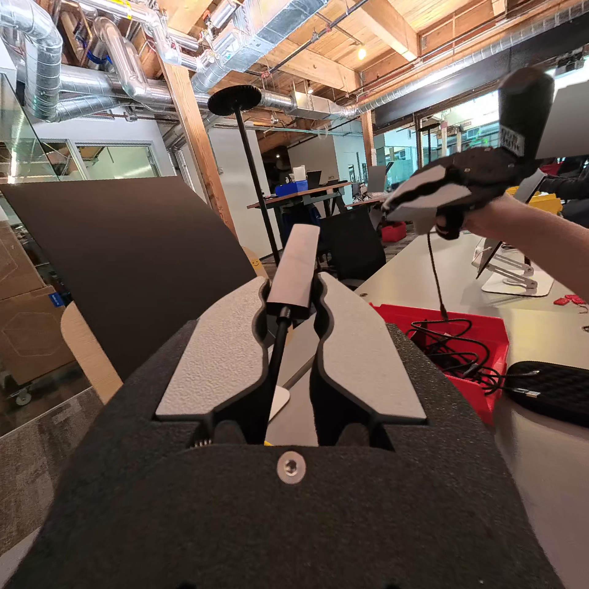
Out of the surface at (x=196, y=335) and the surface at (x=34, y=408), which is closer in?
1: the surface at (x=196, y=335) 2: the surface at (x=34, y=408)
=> 1: the surface at (x=196, y=335)
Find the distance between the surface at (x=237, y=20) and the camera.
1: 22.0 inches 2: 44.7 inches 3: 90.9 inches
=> 3: 90.9 inches
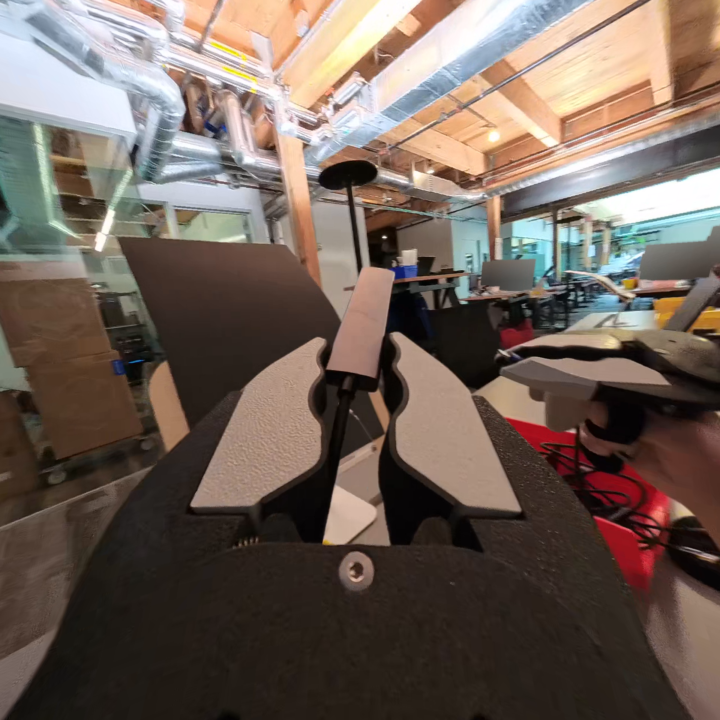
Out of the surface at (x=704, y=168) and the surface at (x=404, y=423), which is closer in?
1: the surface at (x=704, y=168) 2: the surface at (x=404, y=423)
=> 2: the surface at (x=404, y=423)
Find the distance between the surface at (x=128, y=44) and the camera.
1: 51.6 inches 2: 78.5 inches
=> 2: 78.5 inches
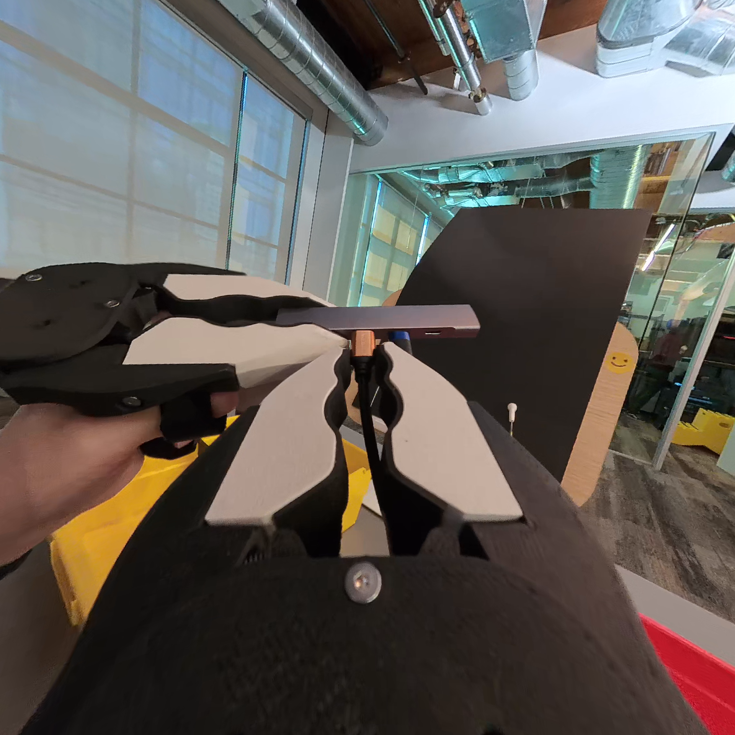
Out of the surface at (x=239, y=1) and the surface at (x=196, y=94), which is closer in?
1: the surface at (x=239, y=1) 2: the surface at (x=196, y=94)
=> 1: the surface at (x=239, y=1)
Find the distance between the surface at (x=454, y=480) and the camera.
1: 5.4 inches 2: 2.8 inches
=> 2: 2.8 inches
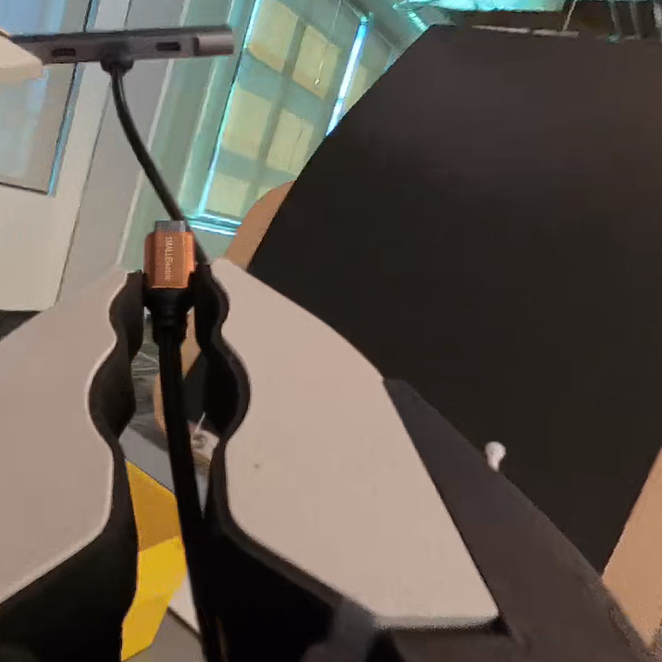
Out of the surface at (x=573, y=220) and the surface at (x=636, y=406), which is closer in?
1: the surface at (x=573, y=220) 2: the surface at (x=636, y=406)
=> 2: the surface at (x=636, y=406)
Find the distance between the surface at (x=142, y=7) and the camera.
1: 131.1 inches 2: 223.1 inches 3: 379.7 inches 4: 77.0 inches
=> 1: 131.1 inches
